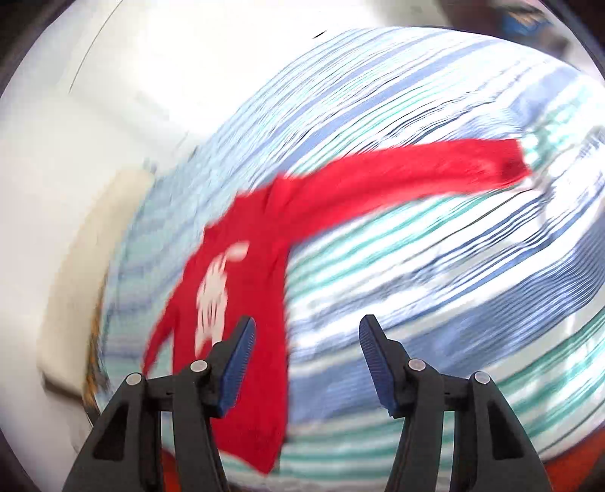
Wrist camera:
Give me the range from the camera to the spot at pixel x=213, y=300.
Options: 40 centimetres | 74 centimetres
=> 40 centimetres
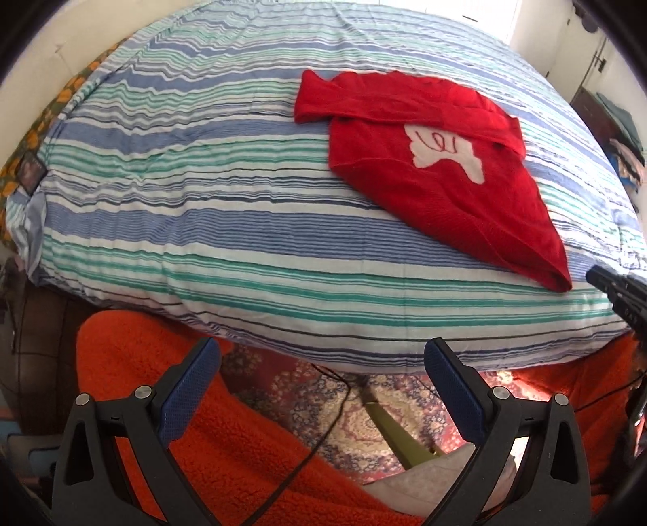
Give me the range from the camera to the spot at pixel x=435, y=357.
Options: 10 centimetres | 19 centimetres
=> 10 centimetres
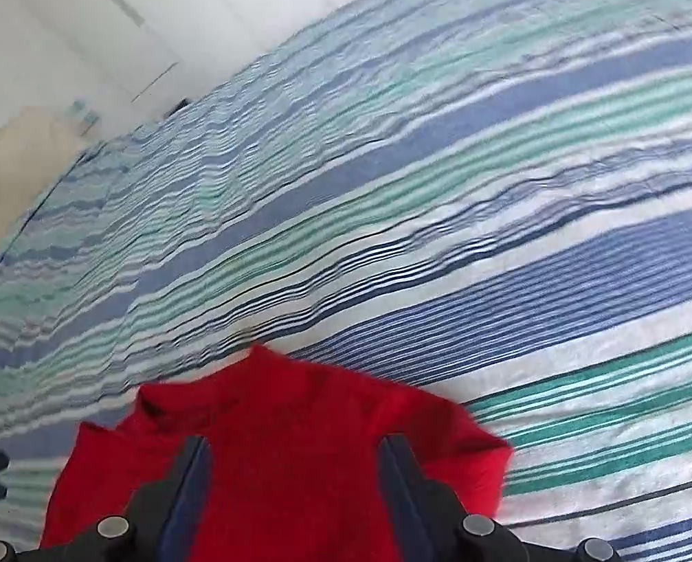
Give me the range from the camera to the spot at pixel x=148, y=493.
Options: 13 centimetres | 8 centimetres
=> 8 centimetres
